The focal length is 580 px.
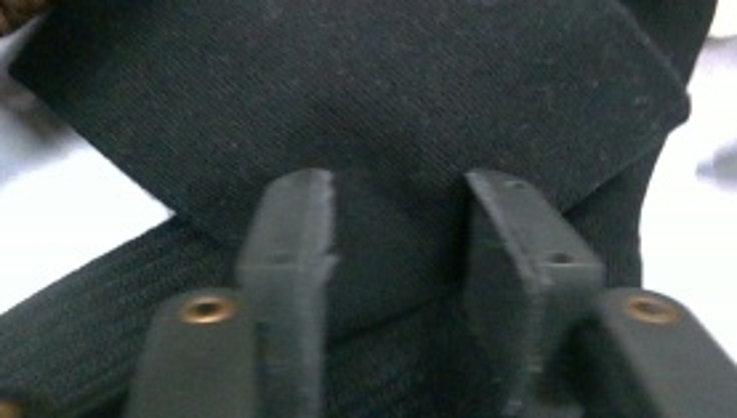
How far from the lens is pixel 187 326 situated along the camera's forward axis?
0.213ft

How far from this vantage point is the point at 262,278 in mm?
70

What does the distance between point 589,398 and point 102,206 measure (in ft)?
0.297

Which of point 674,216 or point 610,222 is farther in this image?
point 674,216

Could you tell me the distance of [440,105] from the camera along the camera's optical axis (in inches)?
4.15

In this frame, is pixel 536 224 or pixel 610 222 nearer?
pixel 536 224

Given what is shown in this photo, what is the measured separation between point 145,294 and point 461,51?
0.071 m

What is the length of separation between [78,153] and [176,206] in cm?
2.8

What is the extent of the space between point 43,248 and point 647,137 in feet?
0.395

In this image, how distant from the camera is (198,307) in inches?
2.70

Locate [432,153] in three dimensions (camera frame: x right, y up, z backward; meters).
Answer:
(0.011, 0.010, -0.103)

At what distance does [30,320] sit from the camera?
8.7 cm

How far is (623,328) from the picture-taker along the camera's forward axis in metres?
0.066

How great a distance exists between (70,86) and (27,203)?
0.025 metres

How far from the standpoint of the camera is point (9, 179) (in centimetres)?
10.6

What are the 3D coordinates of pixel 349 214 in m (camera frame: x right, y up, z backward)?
(-0.003, -0.001, -0.100)

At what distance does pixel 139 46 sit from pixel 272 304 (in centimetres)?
5.7

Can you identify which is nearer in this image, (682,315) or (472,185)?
(682,315)

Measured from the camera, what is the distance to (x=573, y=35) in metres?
0.116

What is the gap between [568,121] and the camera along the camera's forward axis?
11.5cm

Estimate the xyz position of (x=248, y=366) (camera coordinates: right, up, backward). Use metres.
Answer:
(-0.012, -0.016, -0.059)

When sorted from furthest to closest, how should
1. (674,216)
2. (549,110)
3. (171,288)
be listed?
1. (674,216)
2. (549,110)
3. (171,288)

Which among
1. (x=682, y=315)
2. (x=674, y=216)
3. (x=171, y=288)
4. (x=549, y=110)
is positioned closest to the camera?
(x=682, y=315)
